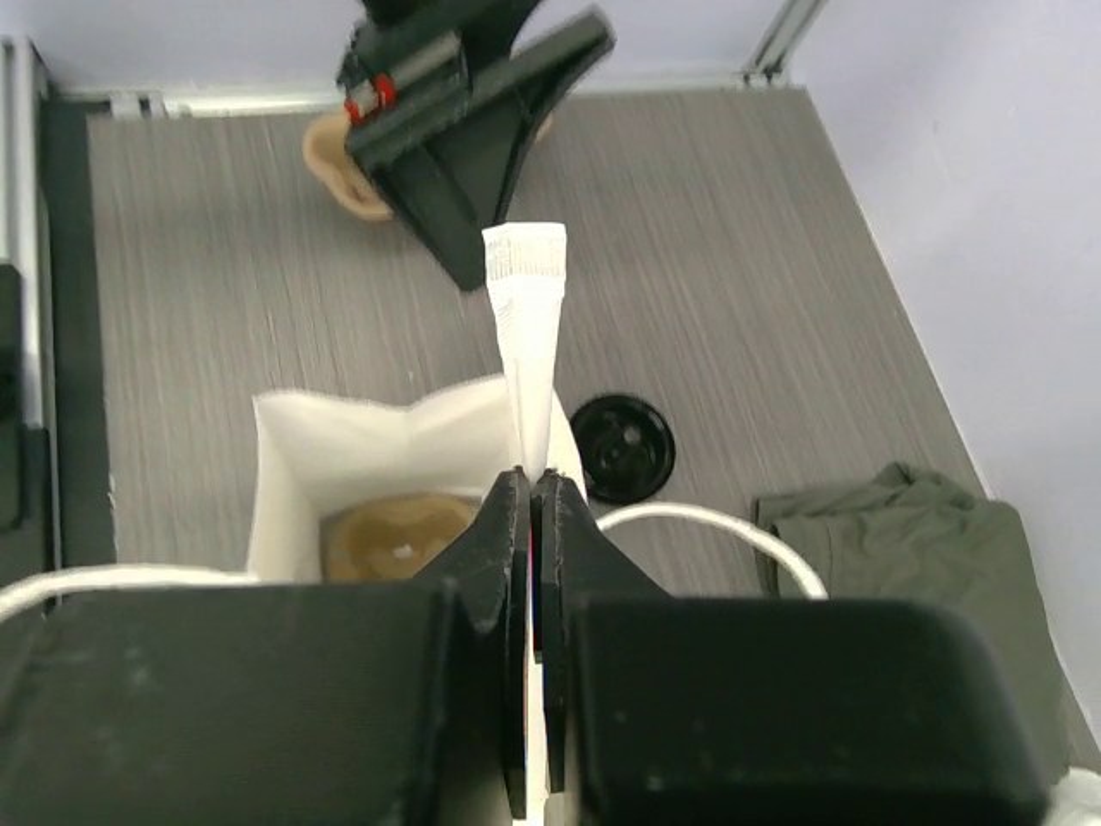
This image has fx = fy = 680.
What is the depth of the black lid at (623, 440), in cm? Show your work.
Real size ≈ 8.7 cm
Edges: (612, 395), (639, 501)
Size in pixels = sqrt((639 - 612)^2 + (501 - 395)^2) = 109 px
Depth = focal length * real size / size in pixels = 680 * 8.7 / 109 = 54.3 cm
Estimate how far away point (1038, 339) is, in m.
0.547
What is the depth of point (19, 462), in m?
0.451
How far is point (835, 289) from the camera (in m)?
0.653
